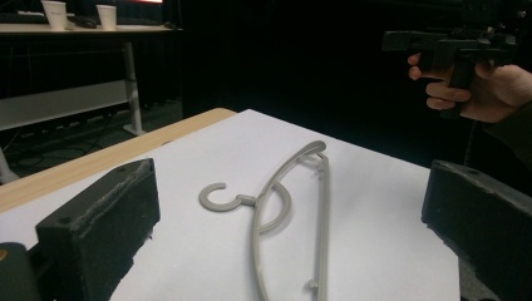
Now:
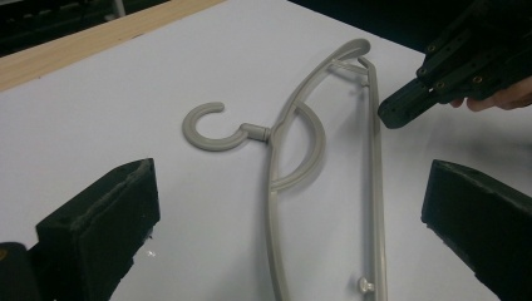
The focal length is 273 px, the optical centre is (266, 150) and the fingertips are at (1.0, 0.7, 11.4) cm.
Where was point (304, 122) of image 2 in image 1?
[278, 194]
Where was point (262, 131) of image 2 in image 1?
[250, 199]
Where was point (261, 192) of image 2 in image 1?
[249, 235]
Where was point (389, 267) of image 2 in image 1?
[330, 276]
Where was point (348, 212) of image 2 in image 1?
[305, 247]
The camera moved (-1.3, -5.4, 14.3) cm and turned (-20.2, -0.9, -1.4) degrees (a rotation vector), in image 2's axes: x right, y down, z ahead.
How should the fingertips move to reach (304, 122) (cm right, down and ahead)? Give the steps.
Same point in image 1: (278, 194)
Lens distortion: small
Corrected for the turn = (278, 194) rotated by (20.2, 0.9, 1.4) degrees = (283, 97)
Shift in y = 97 - 122 = -25 px
Pixels from centre = 97 - 150 = -53 px
Depth = (focal length * move down - pixels from centre * move ahead) / shift = (273 * (-5.4) - (-53) * 14.3) / (-25) = (-1474.2 - (-757.9)) / (-25) = -716.3 / (-25) = 28.7 cm
Right of the camera = (x - centre x) * depth / focal length = (304 - 266) * 28.7 / 273 = 4.0 cm
Down from the camera = (y - centre y) * depth / focal length = (122 - 150) * 28.7 / 273 = -2.9 cm
Offset = (right, down, depth) - fingertips = (4.0, -2.9, 28.7) - (1.0, 0.7, 11.4) = (3.0, -3.6, 17.3) cm
Between the fingers? no
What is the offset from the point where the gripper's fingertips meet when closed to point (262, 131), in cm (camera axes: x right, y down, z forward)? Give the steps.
Same point in image 1: (250, 199)
Lens distortion: small
Corrected for the turn = (250, 199) rotated by (20.2, 0.9, 1.4) degrees = (254, 101)
Shift in y = 101 - 131 = -30 px
Pixels from centre = 101 - 150 = -49 px
Depth = (focal length * move down - pixels from centre * move ahead) / shift = (273 * (-5.4) - (-49) * 14.3) / (-30) = (-1474.2 - (-700.7)) / (-30) = -773.5 / (-30) = 25.8 cm
Right of the camera = (x - centre x) * depth / focal length = (262 - 266) * 25.8 / 273 = -0.4 cm
Down from the camera = (y - centre y) * depth / focal length = (131 - 150) * 25.8 / 273 = -1.8 cm
Offset = (right, down, depth) - fingertips = (-0.4, -1.8, 25.8) - (1.0, 0.7, 11.4) = (-1.4, -2.5, 14.4) cm
Between the fingers? no
